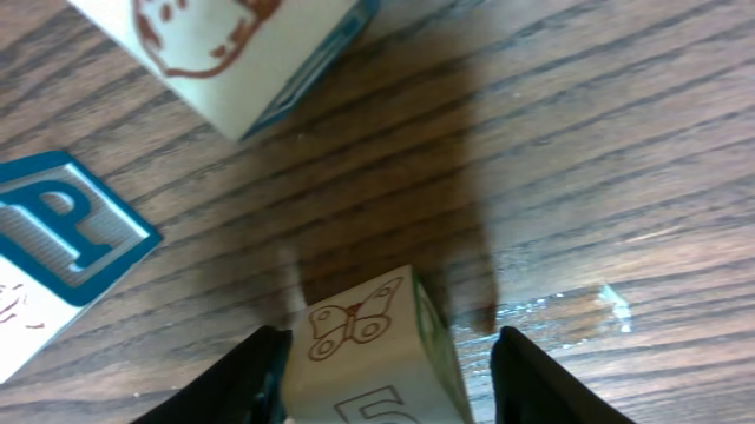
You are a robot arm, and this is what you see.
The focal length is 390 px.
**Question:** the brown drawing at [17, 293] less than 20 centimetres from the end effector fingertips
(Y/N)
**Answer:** Y.

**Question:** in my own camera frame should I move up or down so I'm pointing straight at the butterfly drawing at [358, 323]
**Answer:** Up.

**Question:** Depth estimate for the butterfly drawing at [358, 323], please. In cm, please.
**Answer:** 8 centimetres.

